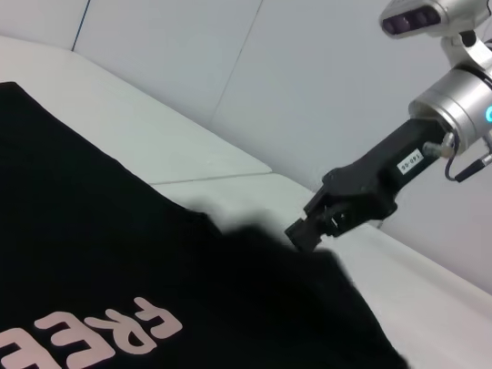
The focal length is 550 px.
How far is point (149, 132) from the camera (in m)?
0.892
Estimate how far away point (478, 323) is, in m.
0.692
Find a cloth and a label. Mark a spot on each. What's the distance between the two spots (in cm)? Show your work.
Cloth: pixel (56, 263), depth ≈ 43.6 cm
Label: pixel (414, 158), depth ≈ 49.0 cm
Offset in the image plane ≈ 31.1 cm
Depth offset = 49.0 - 43.6 = 5.4 cm
Distance = √(offset in the image plane² + depth offset²) = √(31.1² + 5.4²) = 31.6 cm
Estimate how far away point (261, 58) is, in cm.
101.2
